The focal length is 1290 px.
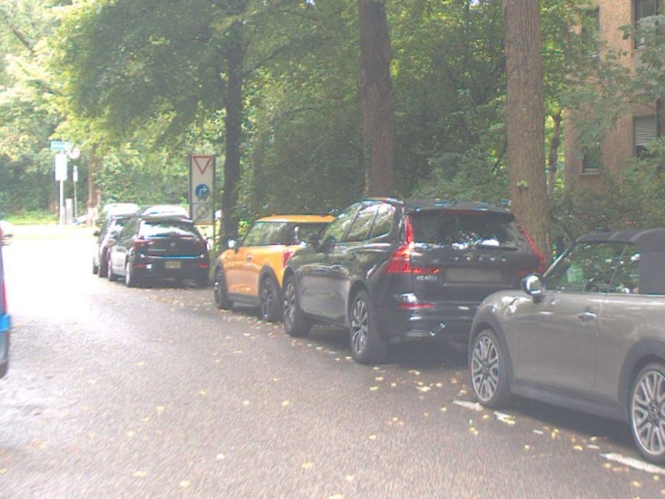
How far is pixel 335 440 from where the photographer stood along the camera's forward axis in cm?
878

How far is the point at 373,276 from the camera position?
1265 cm

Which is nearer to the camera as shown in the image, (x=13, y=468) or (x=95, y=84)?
(x=13, y=468)

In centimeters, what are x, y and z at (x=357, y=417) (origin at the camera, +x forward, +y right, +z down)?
(969, 19, 119)

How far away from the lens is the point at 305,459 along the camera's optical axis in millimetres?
8008

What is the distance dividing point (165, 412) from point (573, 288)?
3.16m

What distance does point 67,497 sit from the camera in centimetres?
694

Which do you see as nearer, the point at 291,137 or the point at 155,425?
the point at 155,425

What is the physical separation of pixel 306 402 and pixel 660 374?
10.4 ft

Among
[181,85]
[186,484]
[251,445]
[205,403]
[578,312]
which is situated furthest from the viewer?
[181,85]

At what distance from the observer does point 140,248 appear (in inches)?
1060

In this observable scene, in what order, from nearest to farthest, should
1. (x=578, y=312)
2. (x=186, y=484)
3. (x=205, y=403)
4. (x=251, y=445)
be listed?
(x=186, y=484)
(x=251, y=445)
(x=578, y=312)
(x=205, y=403)

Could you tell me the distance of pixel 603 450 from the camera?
8370 mm

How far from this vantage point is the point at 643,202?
19.4 m

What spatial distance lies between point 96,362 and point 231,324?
14.4ft

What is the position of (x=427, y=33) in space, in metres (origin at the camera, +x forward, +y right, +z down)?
(27.47, 2.04, -4.43)

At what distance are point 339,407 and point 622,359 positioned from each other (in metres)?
2.43

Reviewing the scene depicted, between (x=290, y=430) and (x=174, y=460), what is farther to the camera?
(x=290, y=430)

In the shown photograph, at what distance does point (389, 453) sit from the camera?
26.7 ft

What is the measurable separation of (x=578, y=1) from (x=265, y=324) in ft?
42.4

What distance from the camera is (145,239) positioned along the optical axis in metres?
27.1

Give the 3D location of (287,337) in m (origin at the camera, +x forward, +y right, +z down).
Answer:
(15.47, -0.53, 1.00)

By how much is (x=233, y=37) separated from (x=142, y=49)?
2.83 metres
